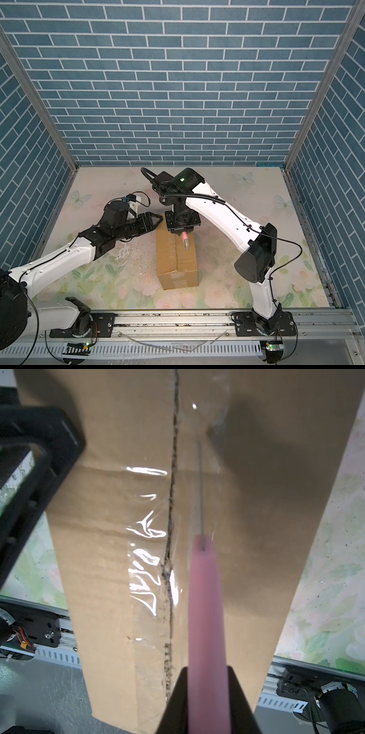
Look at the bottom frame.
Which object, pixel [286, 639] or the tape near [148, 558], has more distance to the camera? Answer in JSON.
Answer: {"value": "pixel [286, 639]"}
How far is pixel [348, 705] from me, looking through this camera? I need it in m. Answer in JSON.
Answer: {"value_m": 0.295}
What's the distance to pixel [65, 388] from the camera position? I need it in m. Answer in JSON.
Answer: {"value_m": 0.086}
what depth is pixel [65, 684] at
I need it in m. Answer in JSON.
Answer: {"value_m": 0.452}
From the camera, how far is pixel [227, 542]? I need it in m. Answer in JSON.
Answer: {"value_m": 0.096}
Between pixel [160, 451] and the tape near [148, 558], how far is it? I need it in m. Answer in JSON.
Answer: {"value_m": 0.047}
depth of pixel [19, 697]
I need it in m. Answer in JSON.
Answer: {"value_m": 0.496}
